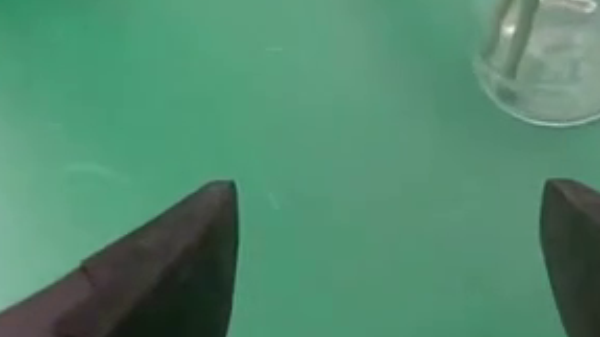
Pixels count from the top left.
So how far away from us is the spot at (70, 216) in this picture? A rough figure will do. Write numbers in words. Thirty centimetres
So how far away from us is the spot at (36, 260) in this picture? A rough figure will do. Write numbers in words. Thirty centimetres
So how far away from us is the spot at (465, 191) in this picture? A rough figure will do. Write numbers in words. Twenty-three centimetres
